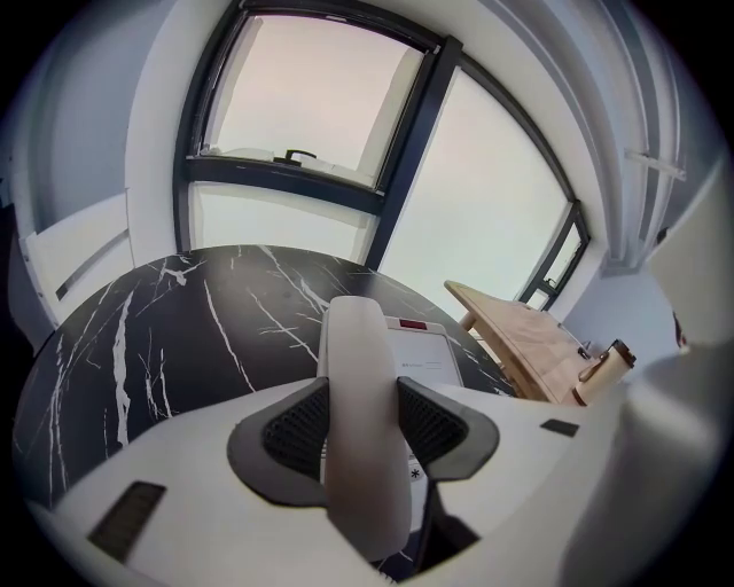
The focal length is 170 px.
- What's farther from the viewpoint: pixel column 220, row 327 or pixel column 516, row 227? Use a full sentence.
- From the camera's viewpoint, the farther of pixel column 220, row 327 and pixel column 516, row 227 is pixel column 516, row 227.
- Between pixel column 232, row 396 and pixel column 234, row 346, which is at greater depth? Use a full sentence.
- Comparing pixel column 234, row 346 and pixel column 232, row 396, the more distant object is pixel column 234, row 346.
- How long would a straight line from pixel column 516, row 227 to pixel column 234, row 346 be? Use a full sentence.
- Measured in 3D, the distance from pixel column 516, row 227 to pixel column 234, row 346 is 156.3 cm.
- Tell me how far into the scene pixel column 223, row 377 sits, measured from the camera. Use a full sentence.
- Pixel column 223, row 377 is at a depth of 14.3 cm.
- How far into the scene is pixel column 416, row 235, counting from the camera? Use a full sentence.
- The depth of pixel column 416, row 235 is 88.4 cm.
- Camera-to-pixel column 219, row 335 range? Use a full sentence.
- The picture puts pixel column 219, row 335 at a depth of 18.0 cm.
